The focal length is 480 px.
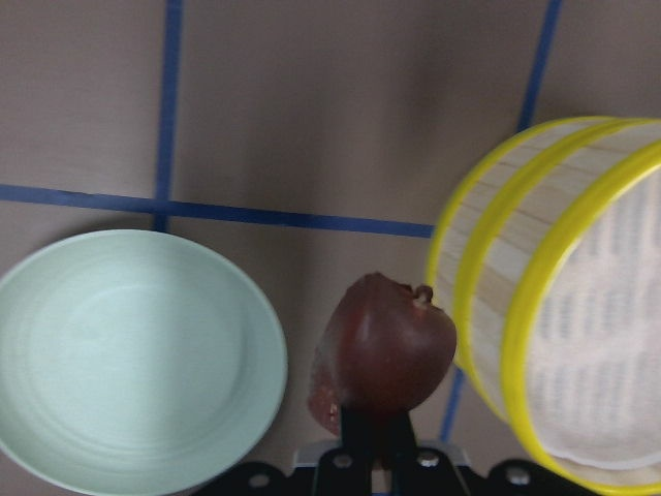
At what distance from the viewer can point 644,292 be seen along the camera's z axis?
0.947 feet

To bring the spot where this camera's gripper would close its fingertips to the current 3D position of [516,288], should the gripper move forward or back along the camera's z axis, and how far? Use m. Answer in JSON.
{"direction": "forward", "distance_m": 0.086}

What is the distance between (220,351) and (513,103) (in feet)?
0.892

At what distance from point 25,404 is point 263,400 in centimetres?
16.1

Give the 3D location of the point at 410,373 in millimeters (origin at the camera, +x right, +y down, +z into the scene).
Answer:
(23, 39, 146)

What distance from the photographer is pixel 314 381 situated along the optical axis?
177 mm

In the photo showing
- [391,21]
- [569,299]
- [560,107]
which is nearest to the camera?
[569,299]

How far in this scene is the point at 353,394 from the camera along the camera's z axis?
5.90 inches

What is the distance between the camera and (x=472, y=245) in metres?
0.295

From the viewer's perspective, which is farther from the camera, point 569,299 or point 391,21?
point 391,21

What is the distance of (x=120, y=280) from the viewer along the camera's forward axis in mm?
320

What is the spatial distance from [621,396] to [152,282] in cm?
31.6

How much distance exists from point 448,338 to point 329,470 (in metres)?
0.060

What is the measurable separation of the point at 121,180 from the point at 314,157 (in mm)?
125

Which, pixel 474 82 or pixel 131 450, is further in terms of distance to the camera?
pixel 131 450

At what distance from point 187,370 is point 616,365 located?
0.943 feet

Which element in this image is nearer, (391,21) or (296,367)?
(391,21)

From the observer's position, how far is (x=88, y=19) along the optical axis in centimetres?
27.7

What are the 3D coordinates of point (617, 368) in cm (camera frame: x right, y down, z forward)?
(17.7, 7.6, 29.9)

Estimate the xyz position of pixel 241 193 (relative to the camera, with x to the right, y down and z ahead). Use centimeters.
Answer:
(-6.3, -3.6, 31.9)

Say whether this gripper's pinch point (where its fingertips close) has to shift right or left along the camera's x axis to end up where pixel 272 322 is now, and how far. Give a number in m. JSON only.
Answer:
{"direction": "left", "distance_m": 0.055}

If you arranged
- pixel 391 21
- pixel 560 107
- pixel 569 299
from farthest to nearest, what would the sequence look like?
pixel 560 107, pixel 391 21, pixel 569 299

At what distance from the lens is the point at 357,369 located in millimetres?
147

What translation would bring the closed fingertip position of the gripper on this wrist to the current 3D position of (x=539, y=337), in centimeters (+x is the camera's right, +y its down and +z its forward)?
(11.0, -0.5, 12.3)

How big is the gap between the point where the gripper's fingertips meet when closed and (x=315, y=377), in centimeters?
2.7

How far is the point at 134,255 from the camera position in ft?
1.026

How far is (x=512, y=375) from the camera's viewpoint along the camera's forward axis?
254mm
